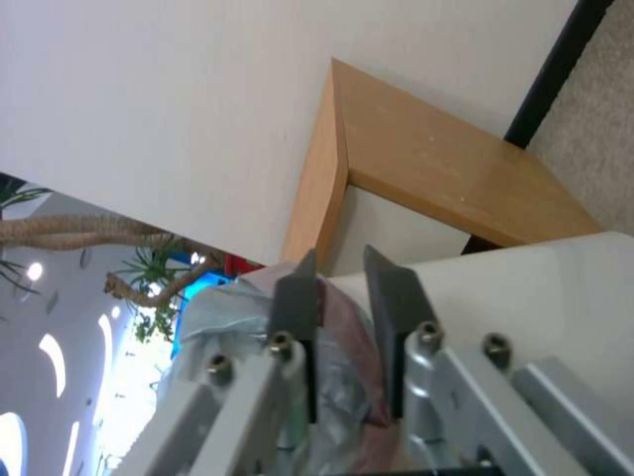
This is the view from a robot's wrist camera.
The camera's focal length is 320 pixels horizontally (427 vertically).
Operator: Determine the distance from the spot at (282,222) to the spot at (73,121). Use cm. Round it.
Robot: Roughly 47 centimeters.
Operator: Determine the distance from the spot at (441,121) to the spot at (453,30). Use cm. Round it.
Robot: Roughly 14 centimeters.
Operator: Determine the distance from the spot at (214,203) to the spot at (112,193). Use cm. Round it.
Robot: Roughly 23 centimeters.
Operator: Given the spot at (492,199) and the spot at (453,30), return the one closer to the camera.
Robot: The spot at (492,199).
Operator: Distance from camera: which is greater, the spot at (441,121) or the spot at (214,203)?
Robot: The spot at (214,203).
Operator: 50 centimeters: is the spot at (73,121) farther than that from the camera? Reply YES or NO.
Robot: YES.
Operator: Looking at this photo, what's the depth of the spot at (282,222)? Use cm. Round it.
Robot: Roughly 77 centimeters.
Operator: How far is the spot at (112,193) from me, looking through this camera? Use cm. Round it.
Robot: Roughly 74 centimeters.
